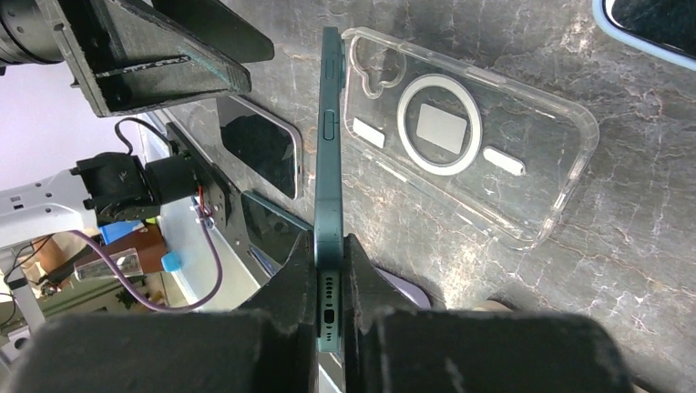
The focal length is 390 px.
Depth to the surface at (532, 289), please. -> 207 mm.
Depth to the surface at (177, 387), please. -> 31 mm.
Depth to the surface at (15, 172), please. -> 685 mm.
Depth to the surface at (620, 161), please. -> 156 mm.
